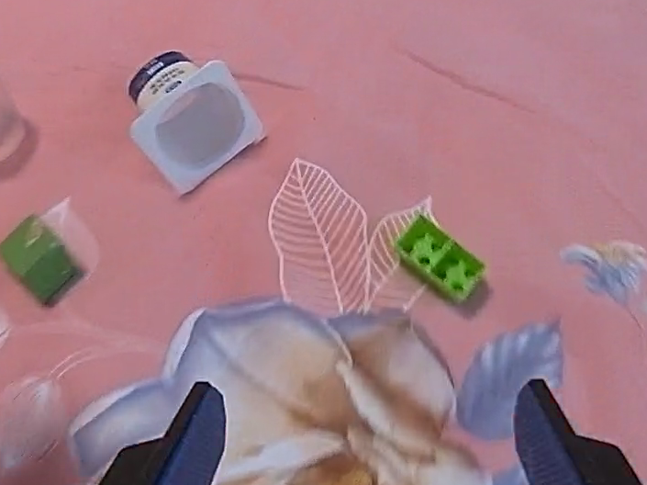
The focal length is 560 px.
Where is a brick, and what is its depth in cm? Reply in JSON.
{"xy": [440, 261], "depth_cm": 27.6}
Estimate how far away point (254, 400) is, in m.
0.251
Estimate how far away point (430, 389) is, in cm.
26.4
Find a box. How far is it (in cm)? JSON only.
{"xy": [37, 261], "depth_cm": 24.6}
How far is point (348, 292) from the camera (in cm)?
28.6
